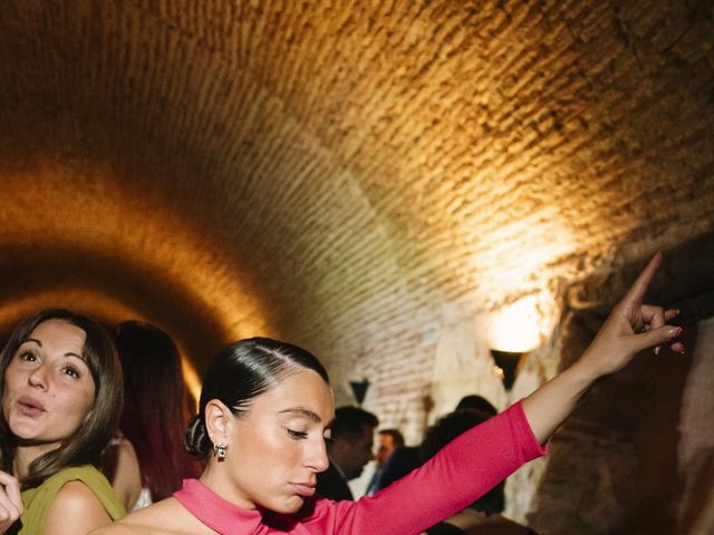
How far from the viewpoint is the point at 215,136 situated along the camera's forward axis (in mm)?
6691

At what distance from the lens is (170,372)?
8.40 feet

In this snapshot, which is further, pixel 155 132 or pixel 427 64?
pixel 155 132

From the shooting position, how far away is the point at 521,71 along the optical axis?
3768mm

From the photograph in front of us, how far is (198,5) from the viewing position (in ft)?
16.5

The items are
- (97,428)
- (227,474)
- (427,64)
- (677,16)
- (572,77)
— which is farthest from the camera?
(427,64)

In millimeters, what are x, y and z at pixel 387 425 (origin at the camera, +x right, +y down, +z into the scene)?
(328, 1688, 6660)

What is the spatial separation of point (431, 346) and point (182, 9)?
12.2ft

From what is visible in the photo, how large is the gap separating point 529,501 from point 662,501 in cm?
89

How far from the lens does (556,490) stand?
13.1 feet

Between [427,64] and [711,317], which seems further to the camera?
[427,64]

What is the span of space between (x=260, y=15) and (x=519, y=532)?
410cm

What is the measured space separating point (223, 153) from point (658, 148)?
472cm

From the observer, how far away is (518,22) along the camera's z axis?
354 centimetres

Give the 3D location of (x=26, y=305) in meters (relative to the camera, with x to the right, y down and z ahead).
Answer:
(-6.71, 0.78, 12.63)

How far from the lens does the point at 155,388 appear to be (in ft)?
8.30

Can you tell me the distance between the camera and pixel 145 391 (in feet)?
8.27

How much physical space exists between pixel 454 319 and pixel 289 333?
3.86 m

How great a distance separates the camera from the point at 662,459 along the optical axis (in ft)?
11.7

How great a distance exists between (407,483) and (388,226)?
4470mm

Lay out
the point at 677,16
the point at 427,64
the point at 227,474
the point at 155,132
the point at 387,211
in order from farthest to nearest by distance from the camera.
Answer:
the point at 155,132 > the point at 387,211 > the point at 427,64 > the point at 677,16 > the point at 227,474

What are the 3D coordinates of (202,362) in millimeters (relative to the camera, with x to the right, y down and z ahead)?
(-3243, 2002, 13070)

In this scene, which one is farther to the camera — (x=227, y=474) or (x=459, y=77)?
(x=459, y=77)
